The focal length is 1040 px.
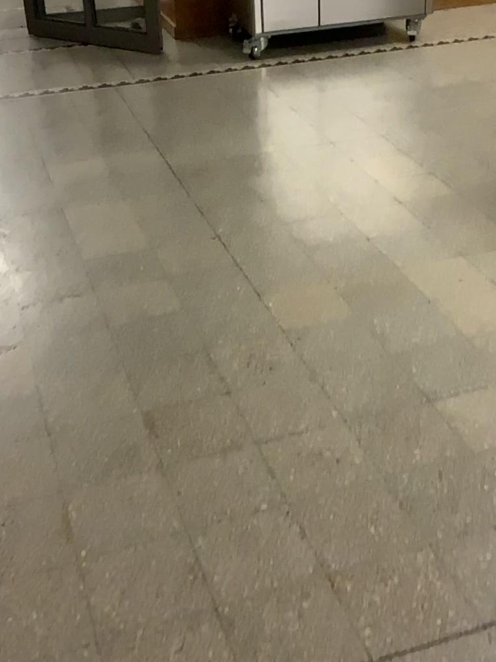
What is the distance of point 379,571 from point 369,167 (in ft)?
6.12

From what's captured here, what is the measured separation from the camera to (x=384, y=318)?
102 inches

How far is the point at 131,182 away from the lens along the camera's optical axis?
342 cm

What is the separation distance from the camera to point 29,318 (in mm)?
2687

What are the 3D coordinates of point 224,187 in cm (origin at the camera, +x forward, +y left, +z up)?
(334, 8, 46)

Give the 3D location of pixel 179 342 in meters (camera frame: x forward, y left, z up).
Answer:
(2.54, 0.16, -0.03)

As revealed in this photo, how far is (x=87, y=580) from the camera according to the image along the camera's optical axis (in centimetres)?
187

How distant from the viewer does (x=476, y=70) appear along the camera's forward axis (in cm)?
438

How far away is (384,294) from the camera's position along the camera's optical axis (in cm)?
268

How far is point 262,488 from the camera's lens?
2.06m

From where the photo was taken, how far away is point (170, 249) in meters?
2.97

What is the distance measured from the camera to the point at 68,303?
2741mm

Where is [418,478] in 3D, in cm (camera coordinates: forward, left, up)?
(206, -33, -29)
